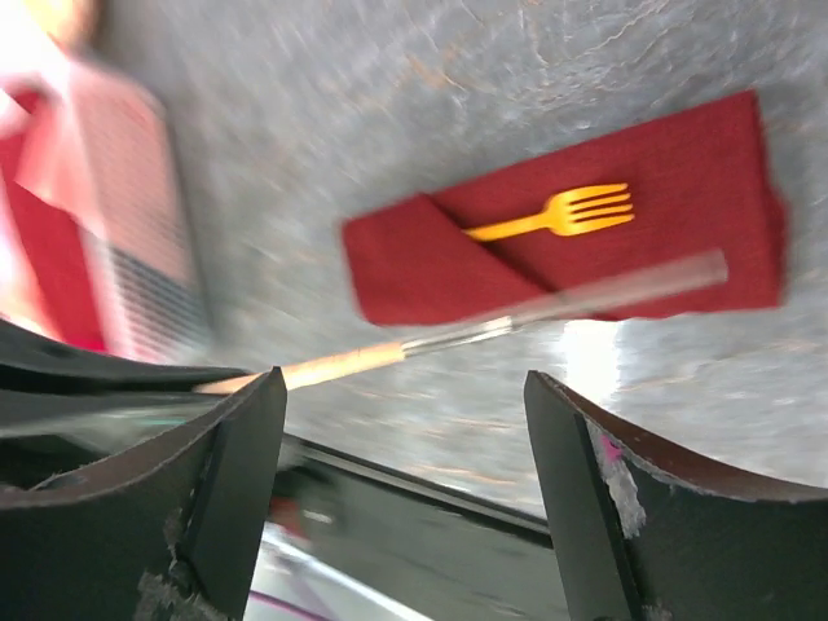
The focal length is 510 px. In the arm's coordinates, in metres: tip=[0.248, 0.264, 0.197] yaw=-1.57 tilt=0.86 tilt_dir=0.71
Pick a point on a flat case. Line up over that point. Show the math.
Flat case: pixel (673, 194)
Going straight down, the gripper lands at: (583, 292)
Offset right in the picture: about 0.040 m
Offset up in the picture: about 0.052 m
Picture right, in the arm's axes = (cos(yaw), sin(yaw)) = (cos(-1.57), sin(-1.57)) = (0.001, -1.000)
Picture up, in the arm's axes = (-sin(yaw), cos(yaw)) = (1.000, 0.001)
Move = offset right * picture right + offset up * picture up = 0.040 * (0.001, -1.000) + 0.052 * (1.000, 0.001) = (0.052, -0.040) m
New position = tip + move = (0.248, 0.264) + (0.052, -0.040) = (0.300, 0.224) m
Length of the move = sqrt(0.052^2 + (-0.040)^2) = 0.066 m
Lined up before moving (within 0.02 m)? 0.066 >= 0.02, so no
